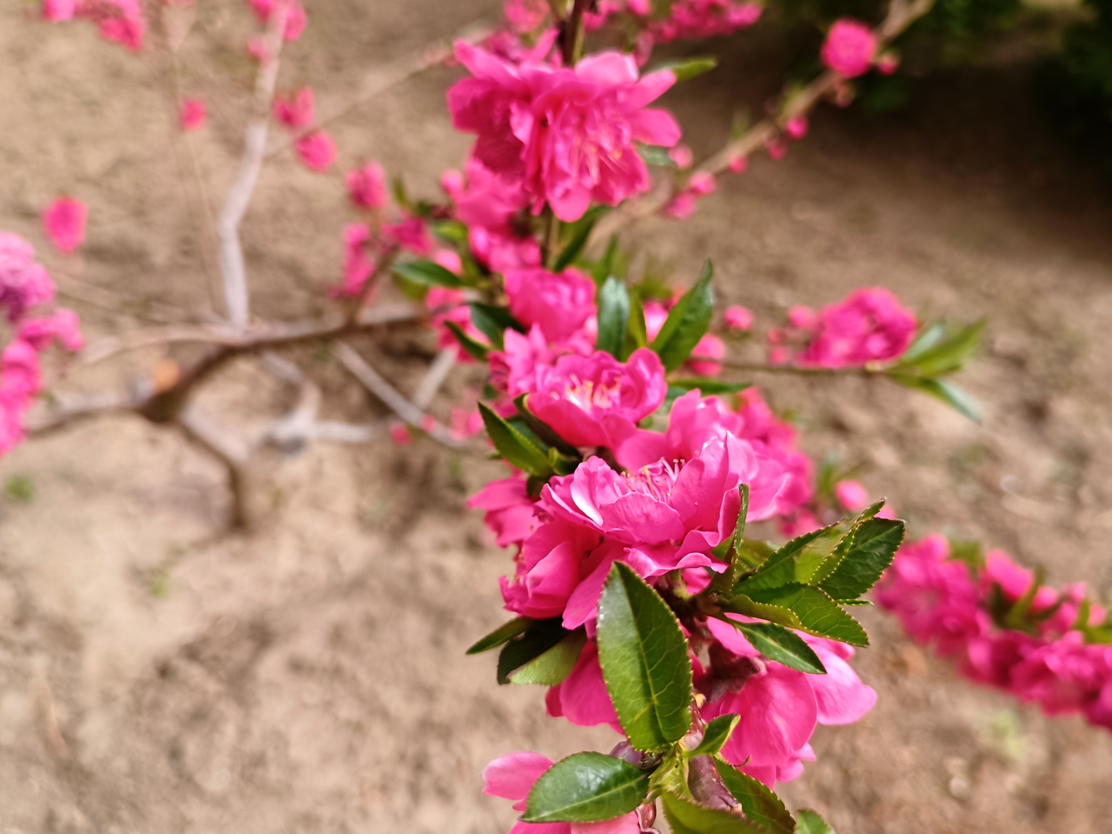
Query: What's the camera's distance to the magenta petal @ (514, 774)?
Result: 11 cm
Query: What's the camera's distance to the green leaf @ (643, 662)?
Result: 11 cm
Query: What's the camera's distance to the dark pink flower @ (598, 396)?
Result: 15 cm
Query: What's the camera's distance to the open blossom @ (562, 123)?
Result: 15 cm
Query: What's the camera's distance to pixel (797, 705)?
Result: 12 cm
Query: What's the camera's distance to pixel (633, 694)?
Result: 11 cm
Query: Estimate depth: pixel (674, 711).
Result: 11 cm
